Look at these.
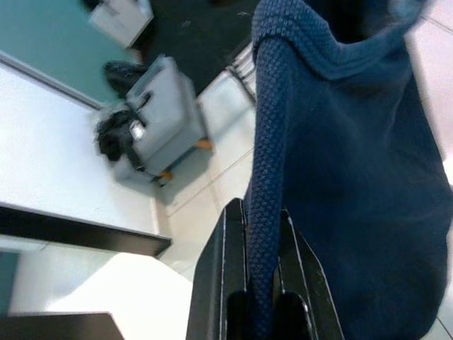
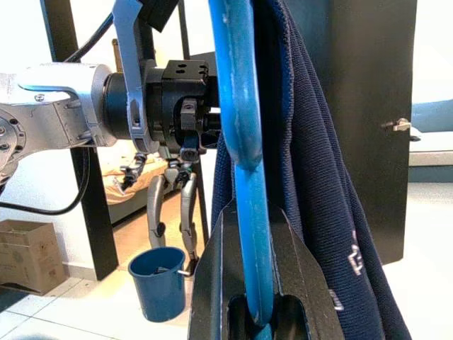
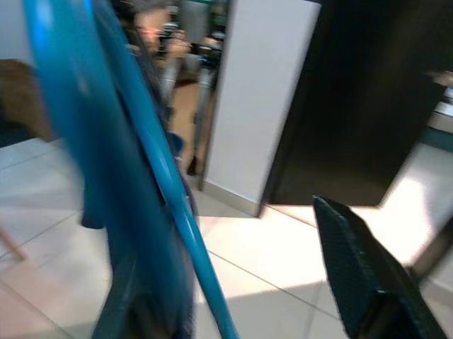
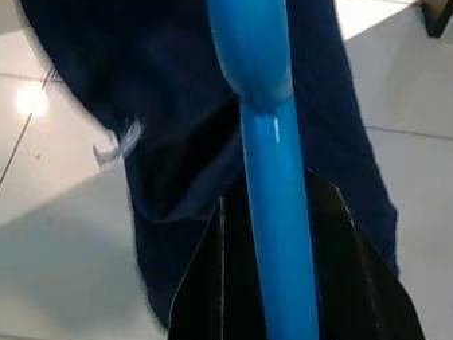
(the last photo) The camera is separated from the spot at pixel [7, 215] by 102.4 centimeters.
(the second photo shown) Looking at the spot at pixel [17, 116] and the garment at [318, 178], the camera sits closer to the garment at [318, 178].
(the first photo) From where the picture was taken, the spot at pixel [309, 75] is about 8.3 centimeters away.
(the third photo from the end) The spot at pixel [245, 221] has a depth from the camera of 6.4 centimeters.
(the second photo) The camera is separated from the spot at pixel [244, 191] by 6.3 centimeters.
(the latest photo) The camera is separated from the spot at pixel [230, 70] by 6.0 centimeters.
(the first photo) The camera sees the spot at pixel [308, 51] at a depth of 7.5 centimeters.
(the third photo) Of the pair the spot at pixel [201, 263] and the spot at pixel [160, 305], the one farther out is the spot at pixel [201, 263].
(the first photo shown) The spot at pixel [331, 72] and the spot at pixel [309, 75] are 0.7 centimeters apart.
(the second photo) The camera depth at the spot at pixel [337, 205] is 11.5 centimeters.
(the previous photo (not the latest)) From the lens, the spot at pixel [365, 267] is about 7.2 centimeters away.
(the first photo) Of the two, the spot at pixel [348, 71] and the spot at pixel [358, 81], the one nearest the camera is the spot at pixel [348, 71].
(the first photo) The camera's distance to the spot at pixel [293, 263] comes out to 6.9 centimeters.
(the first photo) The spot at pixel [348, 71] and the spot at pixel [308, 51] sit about 2.4 centimeters from each other.
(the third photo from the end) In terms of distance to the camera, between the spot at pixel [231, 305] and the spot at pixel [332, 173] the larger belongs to the spot at pixel [332, 173].
